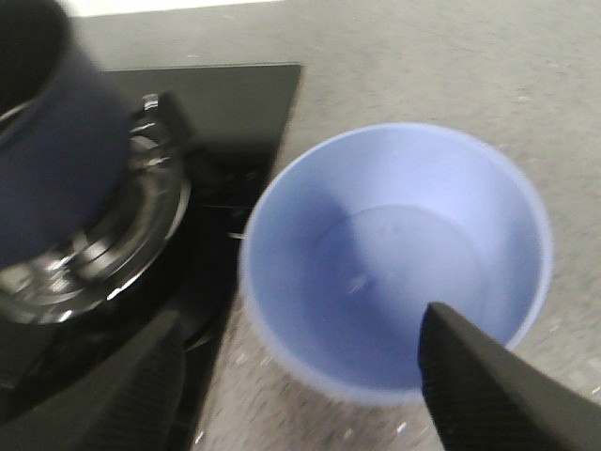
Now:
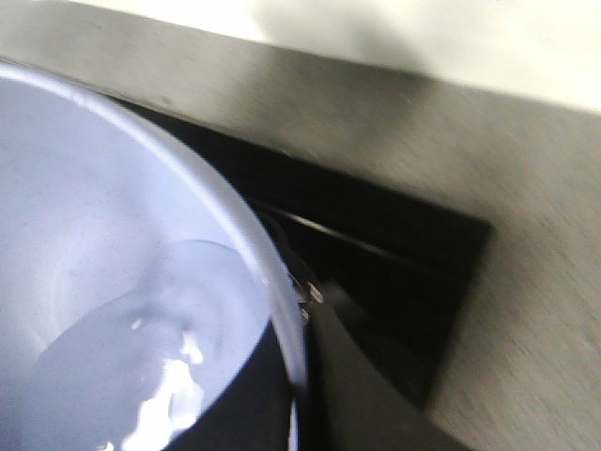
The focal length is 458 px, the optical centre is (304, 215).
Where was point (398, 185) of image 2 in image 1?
[225, 66]
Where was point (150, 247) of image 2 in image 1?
out of view
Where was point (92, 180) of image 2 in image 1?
out of view
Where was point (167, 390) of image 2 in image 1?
out of view
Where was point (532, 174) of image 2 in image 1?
[321, 33]
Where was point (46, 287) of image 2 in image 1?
out of view
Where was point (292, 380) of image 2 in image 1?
on the gripper
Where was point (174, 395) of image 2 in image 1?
out of view
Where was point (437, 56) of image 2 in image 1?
out of view
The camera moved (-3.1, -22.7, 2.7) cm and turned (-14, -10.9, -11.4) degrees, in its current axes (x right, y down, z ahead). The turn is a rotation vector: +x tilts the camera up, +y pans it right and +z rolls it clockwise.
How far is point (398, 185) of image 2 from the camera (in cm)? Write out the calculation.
In image 1: (225, 66)
Lens distortion: small
Without the rotation = (225, 66) rotated by (14, 10.9, 11.4) degrees = (355, -75)
Shift in y = -75 − 185 = -260 px
Pixels from centre = -75 − 215 = -290 px
Depth = (focal length × move down − pixels from centre × move ahead) / shift = (458 × (-22.7) − (-290) × 2.7) / (-260) = (-10396.6 − (-783)) / (-260) = -9613.6 / (-260) = 37.0 cm
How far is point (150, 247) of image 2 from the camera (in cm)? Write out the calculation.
In image 1: out of view, so can't triangulate
Depth by eye ≈ 14.8 cm
